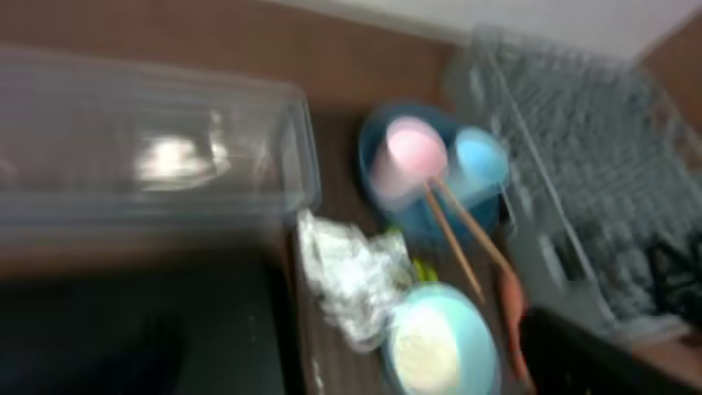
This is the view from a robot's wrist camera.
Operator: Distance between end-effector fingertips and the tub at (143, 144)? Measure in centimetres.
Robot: 37.0 centimetres.
